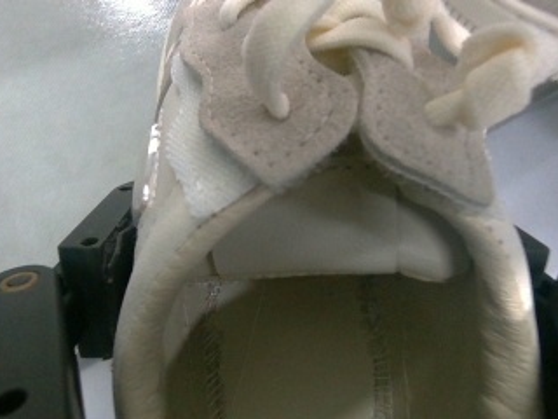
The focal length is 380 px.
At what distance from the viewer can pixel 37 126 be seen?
0.484ft

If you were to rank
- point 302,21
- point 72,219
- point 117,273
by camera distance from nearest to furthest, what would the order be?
point 302,21 < point 117,273 < point 72,219

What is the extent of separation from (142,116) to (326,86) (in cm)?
11.4

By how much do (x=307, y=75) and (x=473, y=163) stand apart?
0.030m

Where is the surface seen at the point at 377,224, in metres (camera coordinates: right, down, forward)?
(0.017, 0.003, 0.066)

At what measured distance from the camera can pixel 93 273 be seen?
72 millimetres

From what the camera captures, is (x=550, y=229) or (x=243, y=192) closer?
(x=243, y=192)

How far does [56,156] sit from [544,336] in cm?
16.0

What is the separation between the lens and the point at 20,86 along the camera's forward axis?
0.504ft

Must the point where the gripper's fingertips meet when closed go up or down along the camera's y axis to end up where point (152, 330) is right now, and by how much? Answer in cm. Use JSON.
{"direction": "down", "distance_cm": 2.5}

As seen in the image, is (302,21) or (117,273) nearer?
(302,21)

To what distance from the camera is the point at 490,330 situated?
0.066m

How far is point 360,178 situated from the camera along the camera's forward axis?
0.065 meters

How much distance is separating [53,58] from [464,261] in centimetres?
17.8

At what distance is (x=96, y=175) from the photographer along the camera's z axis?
0.143m

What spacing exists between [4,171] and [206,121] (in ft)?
0.399

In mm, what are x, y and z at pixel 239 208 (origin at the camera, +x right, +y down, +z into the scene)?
(-6, 0, 61)

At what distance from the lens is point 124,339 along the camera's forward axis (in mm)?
63

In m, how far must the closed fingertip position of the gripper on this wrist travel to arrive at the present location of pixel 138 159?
0.069

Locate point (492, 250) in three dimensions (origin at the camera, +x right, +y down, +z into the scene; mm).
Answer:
(35, 7, 64)

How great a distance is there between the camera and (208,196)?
0.060m

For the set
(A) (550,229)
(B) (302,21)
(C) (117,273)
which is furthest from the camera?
(A) (550,229)

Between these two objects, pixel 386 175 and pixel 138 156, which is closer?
pixel 386 175

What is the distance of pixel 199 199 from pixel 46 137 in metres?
0.121

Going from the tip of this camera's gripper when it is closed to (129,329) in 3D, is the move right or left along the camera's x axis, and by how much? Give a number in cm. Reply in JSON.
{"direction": "left", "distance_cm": 2.5}

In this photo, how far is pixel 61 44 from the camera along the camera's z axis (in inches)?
6.45

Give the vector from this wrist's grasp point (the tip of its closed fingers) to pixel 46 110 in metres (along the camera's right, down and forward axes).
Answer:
(-0.096, -0.036, 0.043)
